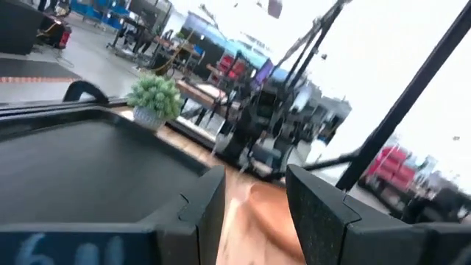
The tray located at (97, 179) lies to the gripper's left.
Moving straight along its axis, the tool tip reaches the level of the tray located at (97, 179) after 23.7 centimeters.
